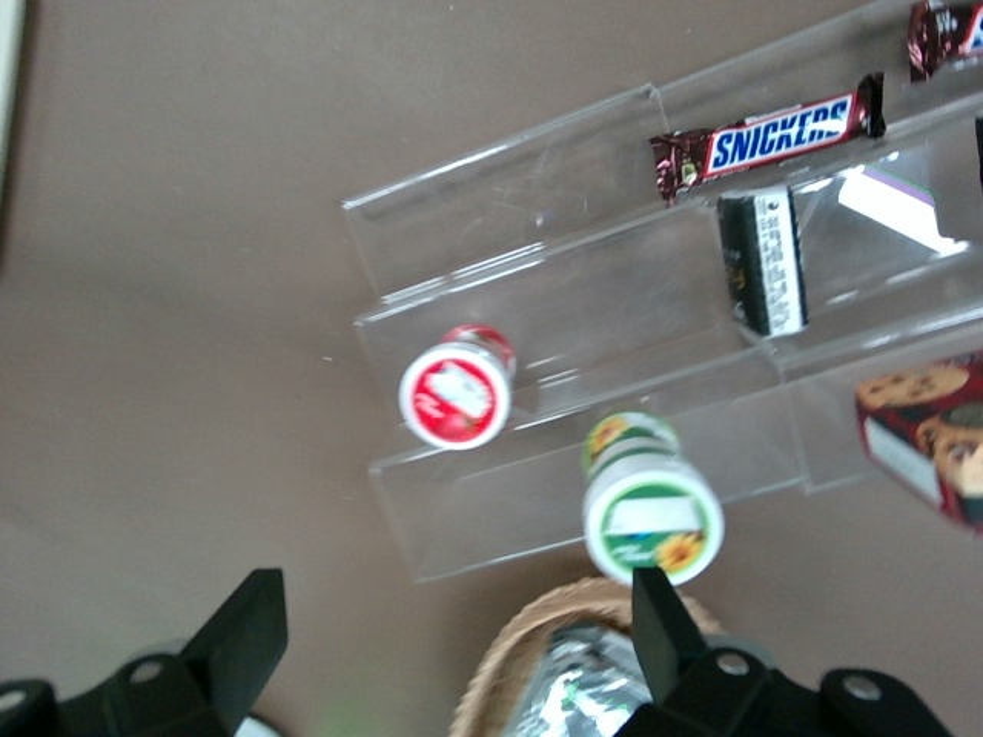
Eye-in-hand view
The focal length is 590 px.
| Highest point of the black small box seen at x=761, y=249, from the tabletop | 142 mm |
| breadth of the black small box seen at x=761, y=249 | 38 mm |
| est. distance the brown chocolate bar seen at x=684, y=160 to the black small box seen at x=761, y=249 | 115 mm |
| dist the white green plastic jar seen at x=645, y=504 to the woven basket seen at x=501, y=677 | 320 mm |
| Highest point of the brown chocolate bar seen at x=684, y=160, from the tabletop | 48 mm |
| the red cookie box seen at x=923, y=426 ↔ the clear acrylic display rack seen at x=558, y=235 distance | 268 mm |
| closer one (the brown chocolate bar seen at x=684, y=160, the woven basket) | the brown chocolate bar |
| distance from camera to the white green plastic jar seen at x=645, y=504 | 242 mm |
